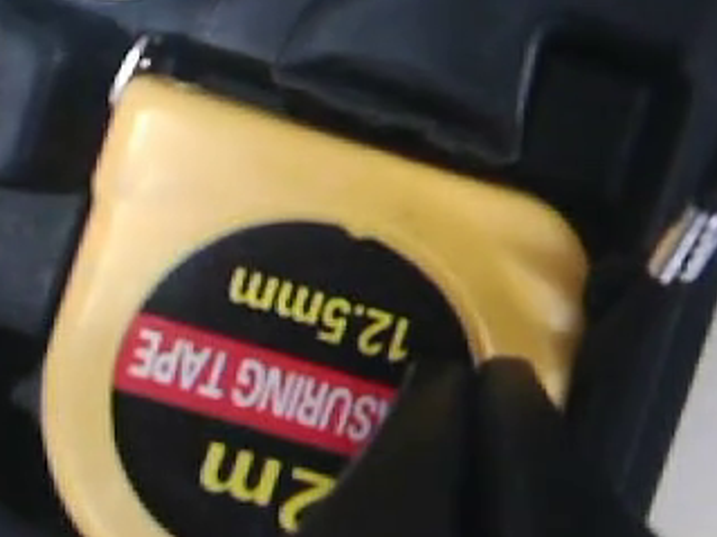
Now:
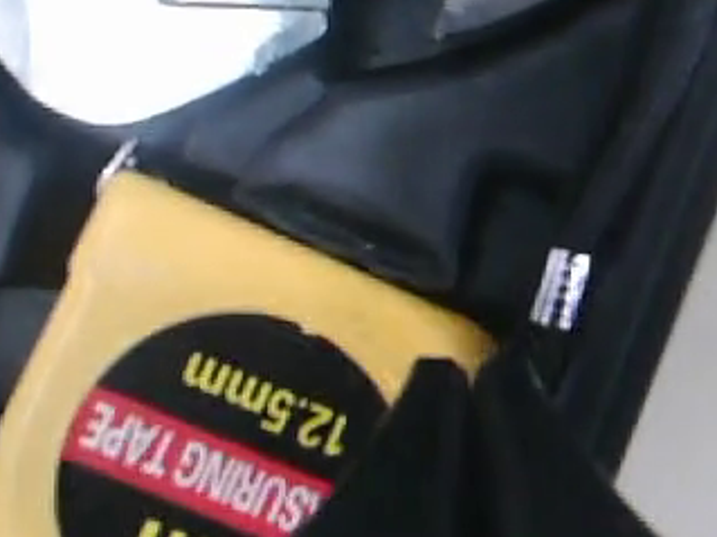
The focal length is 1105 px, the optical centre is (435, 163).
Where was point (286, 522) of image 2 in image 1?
[356, 432]
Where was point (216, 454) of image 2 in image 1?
[274, 371]
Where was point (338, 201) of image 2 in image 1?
[388, 76]
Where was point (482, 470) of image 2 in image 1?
on the gripper
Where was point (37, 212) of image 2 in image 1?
[47, 104]
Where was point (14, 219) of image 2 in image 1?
[22, 112]
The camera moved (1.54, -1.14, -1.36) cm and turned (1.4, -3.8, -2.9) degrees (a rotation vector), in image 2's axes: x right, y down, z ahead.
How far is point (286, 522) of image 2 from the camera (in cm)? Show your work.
Match in image 1: (356, 432)
Lens distortion: small
With the camera's turn undone = (356, 432) rotated by (-1.4, 3.8, 2.9) degrees = (415, 457)
Disparity in x = 415 − 286 = 129 px
Pixels from centre = 415 − 435 = -20 px
Depth = (focal length × move right − pixels from centre × move ahead) / disparity = (1105 × 1.54 − (-20) × (-1.36)) / 129 = (1701.7 − 27.2) / 129 = 1674.5 / 129 = 13.0 cm
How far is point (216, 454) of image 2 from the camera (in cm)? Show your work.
Match in image 1: (274, 371)
Lens distortion: small
With the camera's turn undone = (274, 371) rotated by (-1.4, 3.8, 2.9) degrees = (337, 391)
Disparity in x = 337 − 216 = 121 px
Pixels from centre = 337 − 435 = -98 px
Depth = (focal length × move right − pixels from centre × move ahead) / disparity = (1105 × 1.54 − (-98) × (-1.36)) / 121 = (1701.7 − 133.28) / 121 = 1568.42 / 121 = 13.0 cm
